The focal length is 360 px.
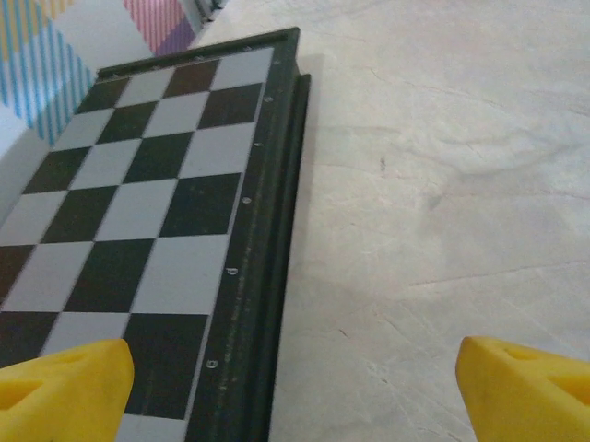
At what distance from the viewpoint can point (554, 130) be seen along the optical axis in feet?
0.693

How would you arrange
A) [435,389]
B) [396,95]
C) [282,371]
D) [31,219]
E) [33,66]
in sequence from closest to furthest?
[435,389]
[282,371]
[31,219]
[396,95]
[33,66]

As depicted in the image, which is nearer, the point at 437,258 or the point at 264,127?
the point at 437,258

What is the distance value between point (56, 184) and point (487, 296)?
26.4cm

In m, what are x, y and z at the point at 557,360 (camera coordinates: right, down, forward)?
(0.056, 0.029, 0.075)

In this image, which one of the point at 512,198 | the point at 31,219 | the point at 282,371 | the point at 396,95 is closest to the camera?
the point at 282,371

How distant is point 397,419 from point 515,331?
6.4 centimetres

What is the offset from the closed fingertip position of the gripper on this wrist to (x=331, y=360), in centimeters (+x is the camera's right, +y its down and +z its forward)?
(1.9, 3.0, 7.8)

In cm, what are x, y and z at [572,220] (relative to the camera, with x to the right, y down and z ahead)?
(14.1, -0.1, 17.8)

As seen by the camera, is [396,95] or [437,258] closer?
[437,258]

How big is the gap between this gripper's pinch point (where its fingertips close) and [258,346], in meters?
0.063

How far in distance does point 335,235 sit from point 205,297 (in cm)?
8.5

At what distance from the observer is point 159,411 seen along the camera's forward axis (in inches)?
5.35

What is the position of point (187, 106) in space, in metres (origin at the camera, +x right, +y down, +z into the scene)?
(-0.071, -0.081, 0.250)

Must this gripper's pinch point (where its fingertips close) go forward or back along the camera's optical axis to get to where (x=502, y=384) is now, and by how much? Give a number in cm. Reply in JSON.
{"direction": "back", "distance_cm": 1.7}

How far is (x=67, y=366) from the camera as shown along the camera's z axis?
2.98 inches

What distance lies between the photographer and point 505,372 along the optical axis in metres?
0.074

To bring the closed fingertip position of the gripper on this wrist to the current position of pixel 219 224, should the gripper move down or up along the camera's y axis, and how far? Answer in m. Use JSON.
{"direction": "up", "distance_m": 0.034}

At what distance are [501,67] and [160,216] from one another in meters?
0.250

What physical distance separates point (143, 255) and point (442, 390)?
153 millimetres

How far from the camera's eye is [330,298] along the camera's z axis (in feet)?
0.618

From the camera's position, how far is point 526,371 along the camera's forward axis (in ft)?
0.233

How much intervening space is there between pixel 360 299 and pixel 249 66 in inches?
7.11

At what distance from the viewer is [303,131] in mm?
262

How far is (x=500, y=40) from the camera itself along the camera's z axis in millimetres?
270

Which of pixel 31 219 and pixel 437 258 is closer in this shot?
pixel 437 258

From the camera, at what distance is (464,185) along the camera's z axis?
20.6 cm
